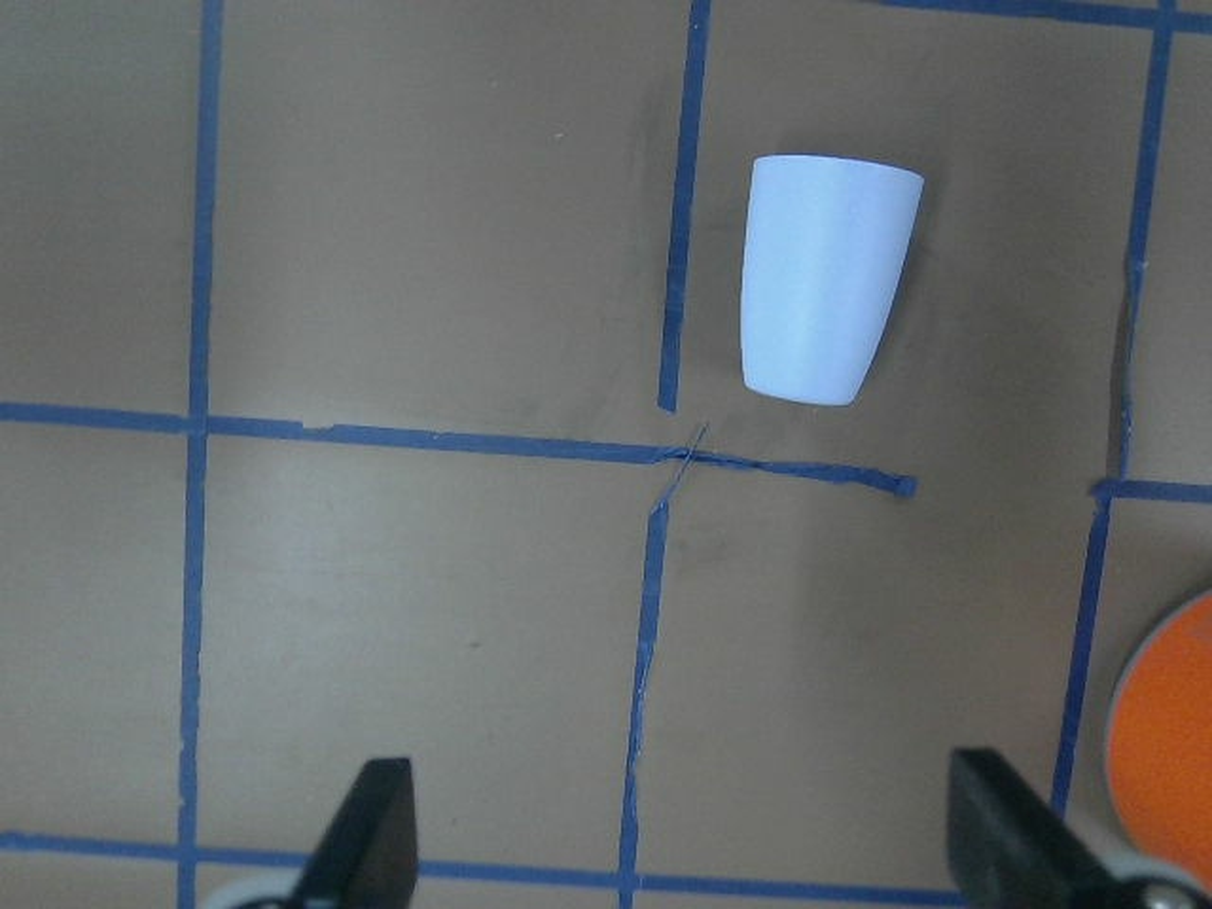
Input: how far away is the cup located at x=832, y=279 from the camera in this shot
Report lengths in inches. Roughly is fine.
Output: 16 inches
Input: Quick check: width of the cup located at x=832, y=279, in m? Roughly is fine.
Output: 0.07 meters
